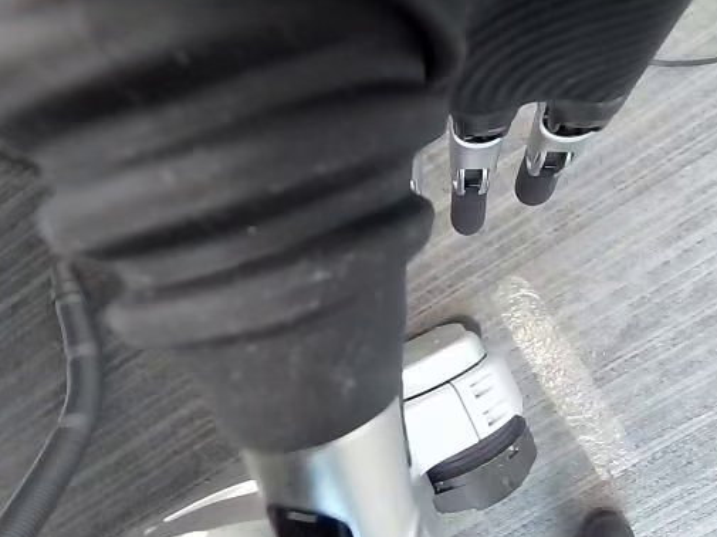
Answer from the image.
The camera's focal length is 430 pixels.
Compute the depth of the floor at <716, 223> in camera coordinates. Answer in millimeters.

It's roughly 588 mm from the lens.

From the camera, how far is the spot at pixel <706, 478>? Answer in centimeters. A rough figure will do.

It's about 56 cm away.

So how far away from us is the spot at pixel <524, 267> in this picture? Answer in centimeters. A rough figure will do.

Roughly 62 cm.

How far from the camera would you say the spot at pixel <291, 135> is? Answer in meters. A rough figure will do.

Around 0.05 m.

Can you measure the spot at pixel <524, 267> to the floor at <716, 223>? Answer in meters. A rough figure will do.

approx 0.26 m

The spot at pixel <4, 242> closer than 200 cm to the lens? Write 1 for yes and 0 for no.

1

